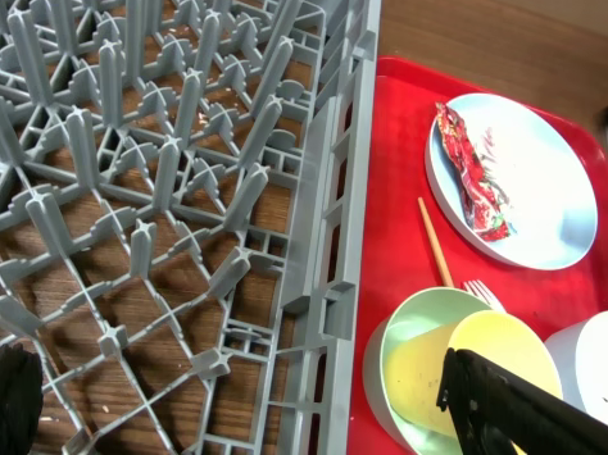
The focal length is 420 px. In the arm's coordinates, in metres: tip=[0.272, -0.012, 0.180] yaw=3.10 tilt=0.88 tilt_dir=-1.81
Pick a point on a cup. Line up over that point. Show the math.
Cup: at (520, 346)
Going straight down, the gripper lands at: (173, 389)
Error right in the picture ≈ 0.198 m
Error up in the picture ≈ 0.026 m
Picture right, in the arm's axes = (cos(yaw), sin(yaw)) = (cos(3.10), sin(3.10)) = (-0.999, 0.042)
Picture up, in the arm's axes = (-sin(yaw), cos(yaw)) = (-0.042, -0.999)
Move = error right * picture right + error up * picture up = 0.198 * (-0.999, 0.042) + 0.026 * (-0.042, -0.999) = (-0.199, -0.018) m
Target = tip + move = (0.272, -0.012) + (-0.199, -0.018) = (0.073, -0.030) m
Length of the move = sqrt((-0.199)^2 + (-0.018)^2) = 0.200 m
Lined up to begin with (within 0.02 m)? 0.200 >= 0.02, so no
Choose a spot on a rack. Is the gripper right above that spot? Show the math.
Rack: at (128, 186)
Going straight down, the gripper lands at: (173, 389)
Error right in the picture ≈ -0.042 m
Error up in the picture ≈ 0.138 m
Picture right, in the arm's axes = (cos(yaw), sin(yaw)) = (cos(3.10), sin(3.10)) = (-0.999, 0.042)
Picture up, in the arm's axes = (-sin(yaw), cos(yaw)) = (-0.042, -0.999)
Move = error right * picture right + error up * picture up = -0.042 * (-0.999, 0.042) + 0.138 * (-0.042, -0.999) = (0.036, -0.140) m
Target = tip + move = (0.272, -0.012) + (0.036, -0.140) = (0.308, -0.152) m
Length of the move = sqrt(0.036^2 + (-0.140)^2) = 0.145 m
Lined up (within 0.02 m)? 0.145 >= 0.02, so no
